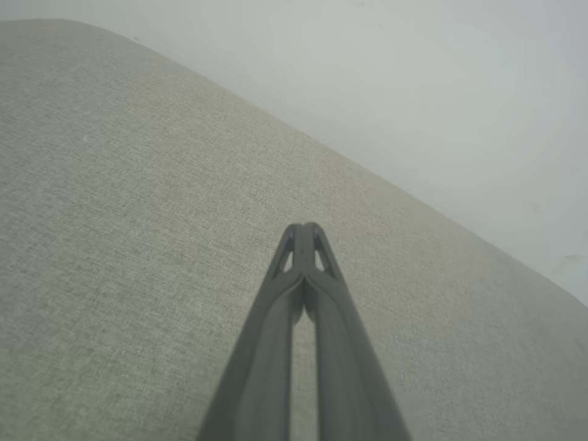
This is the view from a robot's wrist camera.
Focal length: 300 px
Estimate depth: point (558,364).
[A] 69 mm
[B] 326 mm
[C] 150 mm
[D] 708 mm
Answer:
B
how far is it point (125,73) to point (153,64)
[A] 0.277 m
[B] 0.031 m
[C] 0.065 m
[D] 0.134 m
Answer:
C
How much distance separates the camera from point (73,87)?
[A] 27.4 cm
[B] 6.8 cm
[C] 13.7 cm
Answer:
A
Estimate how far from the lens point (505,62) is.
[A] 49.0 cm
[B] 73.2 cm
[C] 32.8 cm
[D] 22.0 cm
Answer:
A
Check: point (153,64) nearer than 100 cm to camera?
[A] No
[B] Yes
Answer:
B
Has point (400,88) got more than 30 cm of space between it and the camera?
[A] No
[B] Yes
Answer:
B
